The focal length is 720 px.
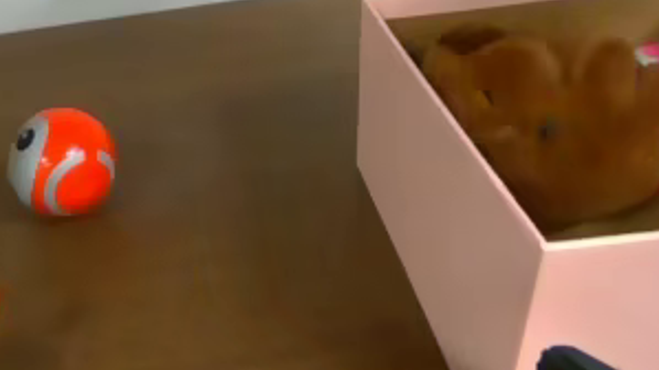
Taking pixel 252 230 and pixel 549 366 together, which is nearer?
pixel 549 366

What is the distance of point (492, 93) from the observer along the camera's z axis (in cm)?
35.0

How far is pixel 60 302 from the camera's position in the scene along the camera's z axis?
33.4 cm

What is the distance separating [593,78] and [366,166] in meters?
0.12

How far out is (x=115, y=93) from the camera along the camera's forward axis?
49.1cm

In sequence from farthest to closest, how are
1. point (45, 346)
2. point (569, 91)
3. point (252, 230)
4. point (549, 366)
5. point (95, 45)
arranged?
point (95, 45) → point (252, 230) → point (569, 91) → point (45, 346) → point (549, 366)

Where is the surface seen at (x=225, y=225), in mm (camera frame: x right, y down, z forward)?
(-56, 22, 382)

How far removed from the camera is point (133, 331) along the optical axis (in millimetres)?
322

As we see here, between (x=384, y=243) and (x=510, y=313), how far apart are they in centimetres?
12.8

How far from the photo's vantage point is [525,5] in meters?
0.37

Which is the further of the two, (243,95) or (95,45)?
(95,45)

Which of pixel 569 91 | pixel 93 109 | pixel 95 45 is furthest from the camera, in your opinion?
pixel 95 45

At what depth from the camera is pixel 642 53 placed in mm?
398

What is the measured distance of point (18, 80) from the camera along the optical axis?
0.51 m

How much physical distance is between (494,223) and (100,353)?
0.18 meters

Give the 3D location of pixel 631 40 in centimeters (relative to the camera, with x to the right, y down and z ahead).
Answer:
(15.4, -7.6, 40.0)

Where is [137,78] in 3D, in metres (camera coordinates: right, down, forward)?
(-0.141, -0.078, 0.508)

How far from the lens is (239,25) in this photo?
0.58m

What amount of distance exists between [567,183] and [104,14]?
1.339 ft

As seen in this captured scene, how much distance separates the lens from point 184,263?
35.8 cm

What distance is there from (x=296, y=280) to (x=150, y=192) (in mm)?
109

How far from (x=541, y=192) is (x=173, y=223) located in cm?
18.4

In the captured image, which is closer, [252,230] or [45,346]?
[45,346]
